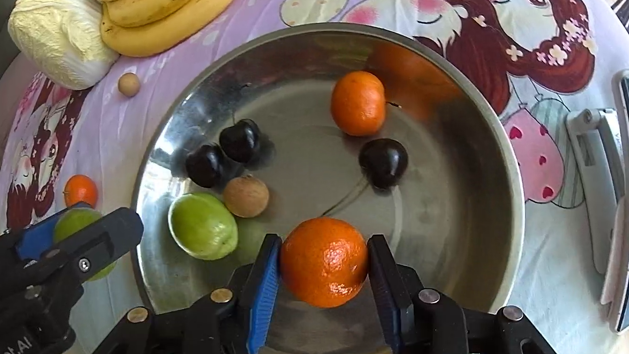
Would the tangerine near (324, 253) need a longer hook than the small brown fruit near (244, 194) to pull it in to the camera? no
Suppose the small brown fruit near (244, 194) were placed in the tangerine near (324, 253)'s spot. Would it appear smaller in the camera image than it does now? no
